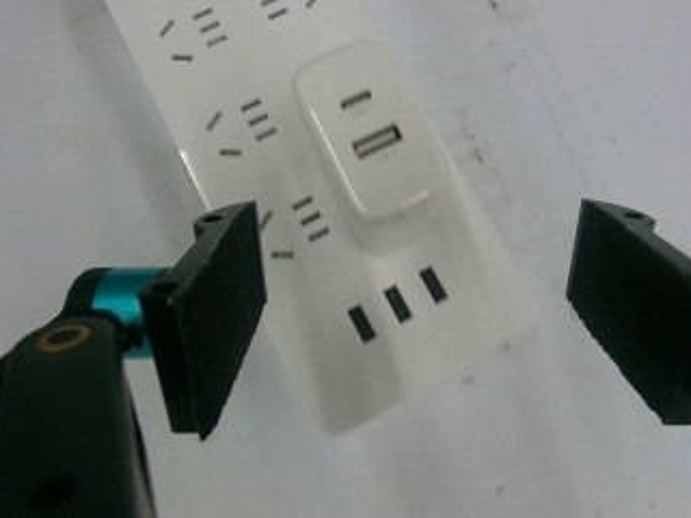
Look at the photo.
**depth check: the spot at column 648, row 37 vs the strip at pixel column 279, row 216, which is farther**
It's the spot at column 648, row 37.

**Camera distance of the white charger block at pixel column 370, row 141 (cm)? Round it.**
Somewhere near 17 cm.

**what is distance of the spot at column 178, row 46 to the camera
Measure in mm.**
The camera is 179 mm from the spot at column 178, row 46.

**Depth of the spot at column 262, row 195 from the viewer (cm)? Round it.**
I'd say 17 cm.

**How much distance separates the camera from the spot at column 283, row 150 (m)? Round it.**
That's 0.17 m.

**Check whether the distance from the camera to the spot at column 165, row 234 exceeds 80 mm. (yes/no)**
Yes.

